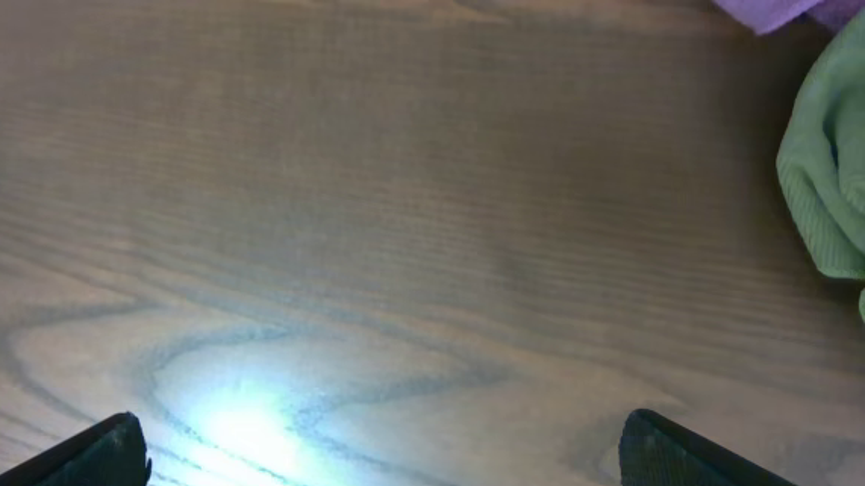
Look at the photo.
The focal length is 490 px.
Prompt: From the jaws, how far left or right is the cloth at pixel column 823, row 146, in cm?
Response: 19.3 cm right

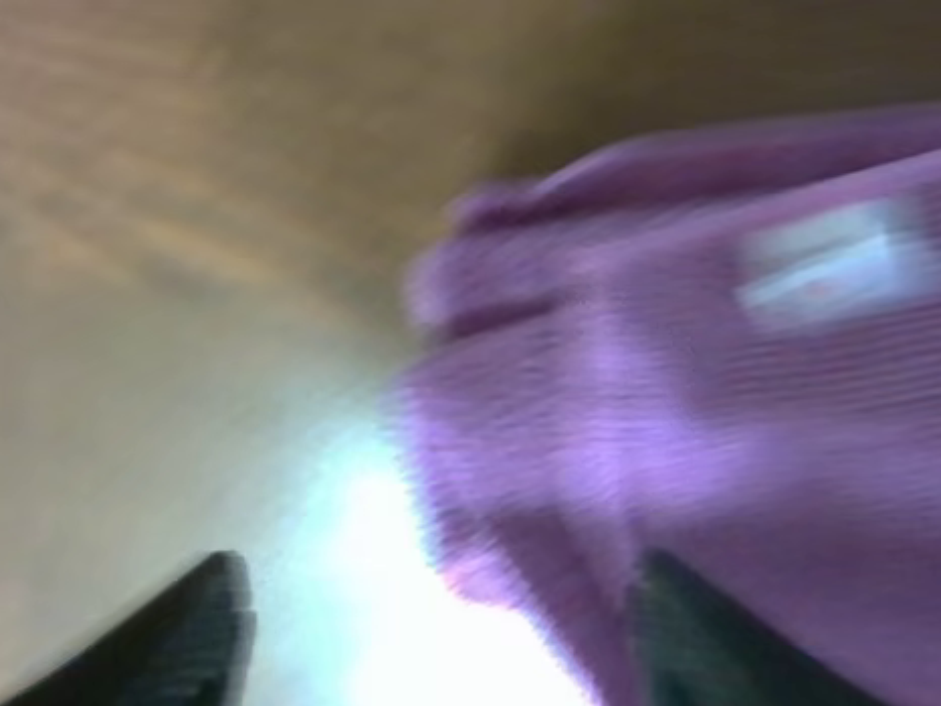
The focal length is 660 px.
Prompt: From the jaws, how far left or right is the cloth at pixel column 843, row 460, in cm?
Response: 8.6 cm right

